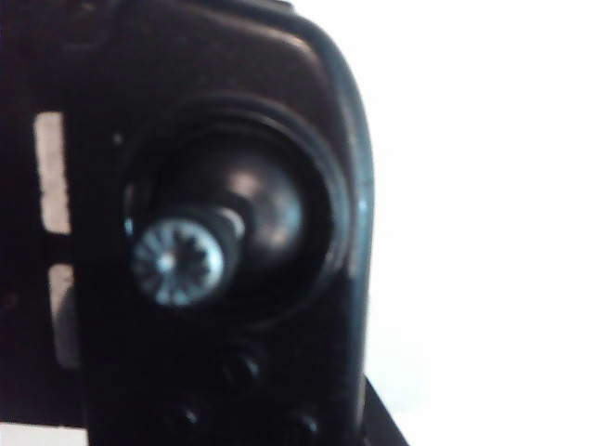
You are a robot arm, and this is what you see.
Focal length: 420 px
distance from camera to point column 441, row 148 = 0.096 meters
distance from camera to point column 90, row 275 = 0.070 meters
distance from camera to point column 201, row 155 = 0.065 meters
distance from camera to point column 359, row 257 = 0.067 meters
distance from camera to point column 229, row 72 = 0.061 meters
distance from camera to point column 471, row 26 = 0.085 meters
